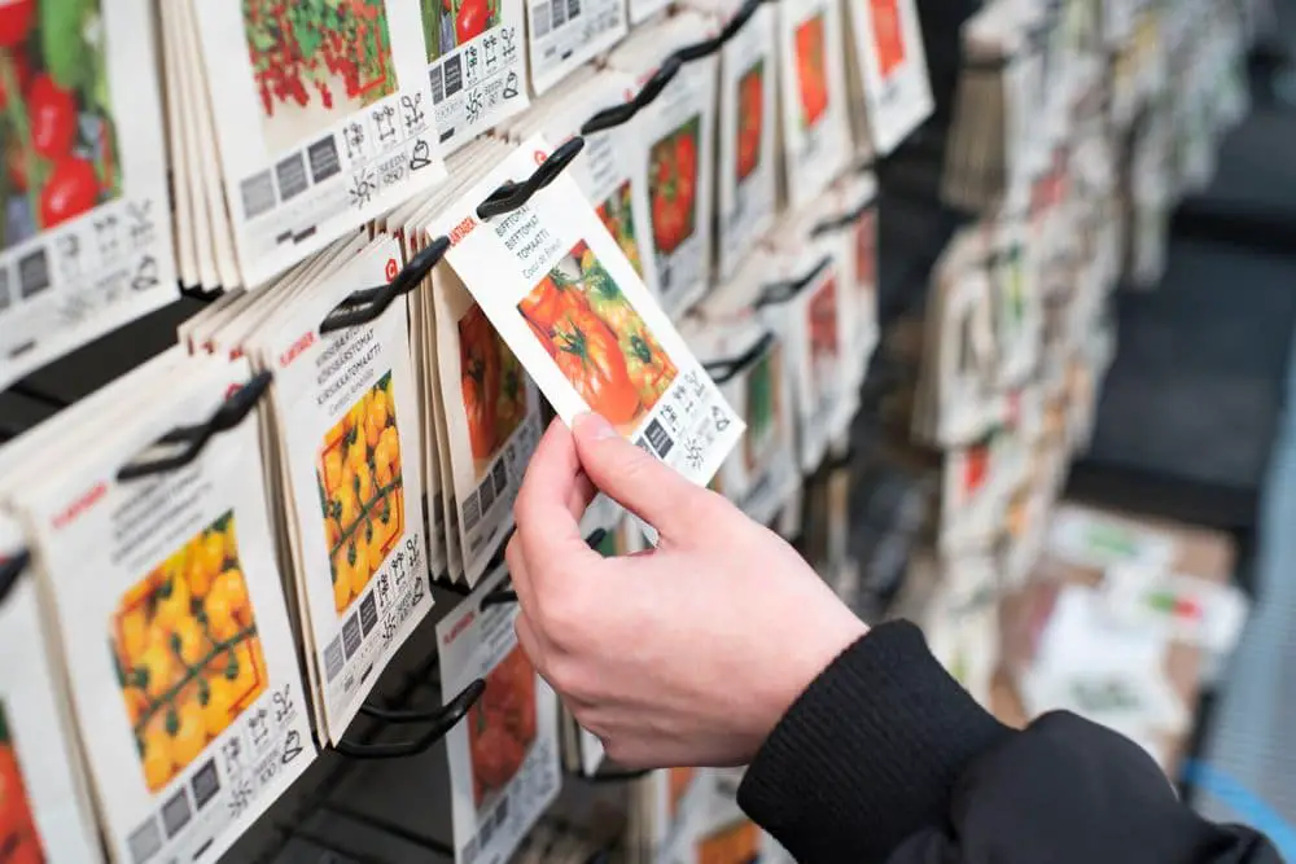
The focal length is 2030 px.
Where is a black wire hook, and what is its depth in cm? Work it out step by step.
Location: (201, 432)
Edges: (123, 482), (272, 377)
Span in the image = sqrt((272 - 123)^2 + (482 - 377)^2) = 182 px
Physical span ≈ 5.2 cm
Distance from the camera = focal length * physical span / span in the image = 2030 * 5.2 / 182 = 58.0 cm
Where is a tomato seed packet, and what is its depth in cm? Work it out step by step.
Location: (351, 478)
Edges: (340, 735), (344, 264)
Span in the image = sqrt((344 - 340)^2 + (735 - 264)^2) = 471 px
Physical span ≈ 15.2 cm
Distance from the camera = focal length * physical span / span in the image = 2030 * 15.2 / 471 = 65.5 cm
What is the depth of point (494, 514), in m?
0.755
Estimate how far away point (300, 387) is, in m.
0.614
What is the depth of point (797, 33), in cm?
94.1
